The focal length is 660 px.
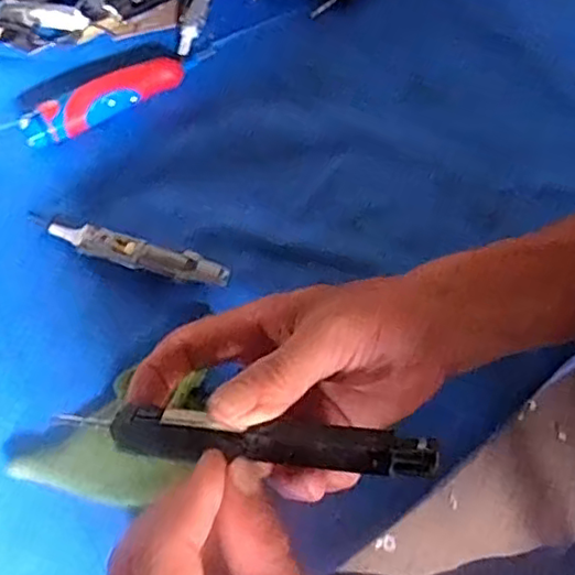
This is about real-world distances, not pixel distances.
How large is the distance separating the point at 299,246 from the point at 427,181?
112 millimetres

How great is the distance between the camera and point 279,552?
0.26 meters

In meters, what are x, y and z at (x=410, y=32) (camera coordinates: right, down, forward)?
(0.107, -0.225, 0.548)

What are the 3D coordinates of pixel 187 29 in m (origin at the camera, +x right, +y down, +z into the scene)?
(-0.084, -0.220, 0.529)

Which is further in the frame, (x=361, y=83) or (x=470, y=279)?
(x=361, y=83)

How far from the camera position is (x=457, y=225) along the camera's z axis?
1.561 feet

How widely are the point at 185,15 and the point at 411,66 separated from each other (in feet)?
0.64

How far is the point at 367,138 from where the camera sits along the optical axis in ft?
1.63

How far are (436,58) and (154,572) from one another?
456 mm

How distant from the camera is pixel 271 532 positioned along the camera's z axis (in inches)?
10.46

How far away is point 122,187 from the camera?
475 millimetres

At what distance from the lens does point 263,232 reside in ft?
1.52

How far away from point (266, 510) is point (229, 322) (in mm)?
96

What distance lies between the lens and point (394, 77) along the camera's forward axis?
53.1cm

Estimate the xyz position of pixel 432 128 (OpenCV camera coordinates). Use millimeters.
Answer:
(115, -129, 511)

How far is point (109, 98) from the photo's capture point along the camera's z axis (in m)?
0.48

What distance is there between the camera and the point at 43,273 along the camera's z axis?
1.486 feet

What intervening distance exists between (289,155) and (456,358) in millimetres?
215

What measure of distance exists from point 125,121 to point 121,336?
168 millimetres

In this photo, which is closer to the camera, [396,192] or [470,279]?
[470,279]
